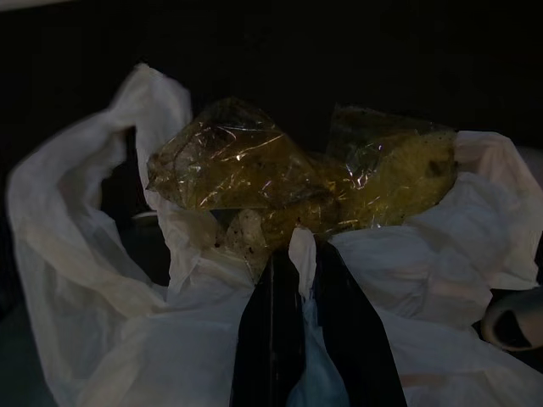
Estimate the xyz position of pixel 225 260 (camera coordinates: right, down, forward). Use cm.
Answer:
(-1.5, 2.0, 11.3)

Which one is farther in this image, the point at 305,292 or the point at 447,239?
the point at 447,239

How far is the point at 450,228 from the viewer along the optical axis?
122 mm

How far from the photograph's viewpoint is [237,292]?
0.11 metres

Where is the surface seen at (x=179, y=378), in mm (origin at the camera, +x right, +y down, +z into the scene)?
(-23, 45, 86)

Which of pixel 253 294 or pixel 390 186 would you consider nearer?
pixel 253 294

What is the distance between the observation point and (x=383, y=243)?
111 mm

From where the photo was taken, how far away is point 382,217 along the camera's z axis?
12.5 centimetres

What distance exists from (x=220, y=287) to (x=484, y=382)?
8.7 cm

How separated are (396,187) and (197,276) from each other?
0.253ft

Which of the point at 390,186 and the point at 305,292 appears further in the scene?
the point at 390,186

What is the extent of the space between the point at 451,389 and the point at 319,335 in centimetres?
5.4

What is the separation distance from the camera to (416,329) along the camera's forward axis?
103 millimetres

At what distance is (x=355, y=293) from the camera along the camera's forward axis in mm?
78

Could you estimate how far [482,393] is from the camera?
10.3 cm

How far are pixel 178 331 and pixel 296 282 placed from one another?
4.0 centimetres

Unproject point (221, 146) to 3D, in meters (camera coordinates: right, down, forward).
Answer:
(-0.016, -0.017, 0.107)

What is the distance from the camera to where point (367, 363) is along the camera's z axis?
65 mm

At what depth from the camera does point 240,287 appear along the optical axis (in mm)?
108

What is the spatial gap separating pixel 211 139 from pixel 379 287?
7.0 cm
